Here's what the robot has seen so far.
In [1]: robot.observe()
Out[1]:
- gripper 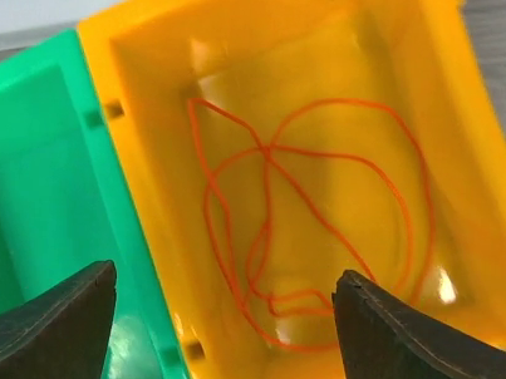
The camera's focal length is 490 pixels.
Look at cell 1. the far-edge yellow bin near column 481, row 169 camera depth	16.6 cm.
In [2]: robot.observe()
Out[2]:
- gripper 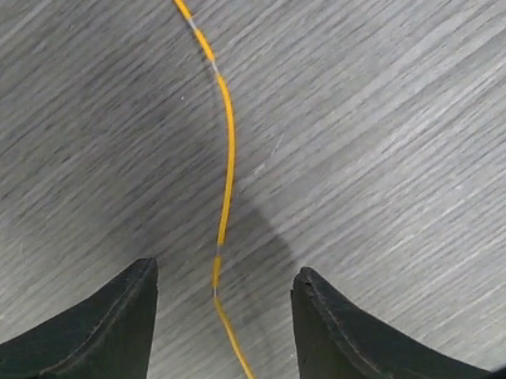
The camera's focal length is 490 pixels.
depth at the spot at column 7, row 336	15.5 cm.
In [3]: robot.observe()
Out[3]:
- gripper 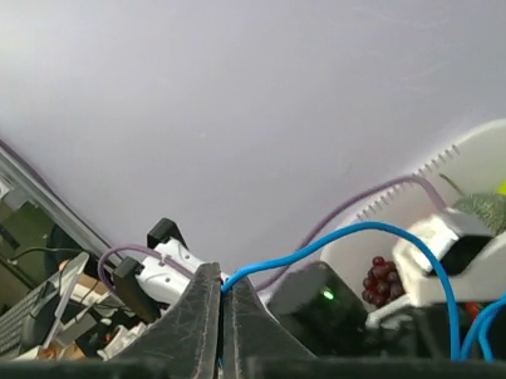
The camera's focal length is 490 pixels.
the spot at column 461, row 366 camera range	3.5 cm.
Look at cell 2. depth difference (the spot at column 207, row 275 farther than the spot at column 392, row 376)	9.1 cm.
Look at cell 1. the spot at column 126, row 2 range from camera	17.5 cm.
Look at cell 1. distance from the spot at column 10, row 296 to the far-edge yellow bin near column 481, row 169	22.8 cm.
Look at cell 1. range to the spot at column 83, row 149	24.9 cm.
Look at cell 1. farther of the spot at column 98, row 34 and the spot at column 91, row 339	The spot at column 98, row 34.
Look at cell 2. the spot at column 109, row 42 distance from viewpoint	13.6 cm.
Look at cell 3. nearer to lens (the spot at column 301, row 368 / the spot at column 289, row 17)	The spot at column 301, row 368.
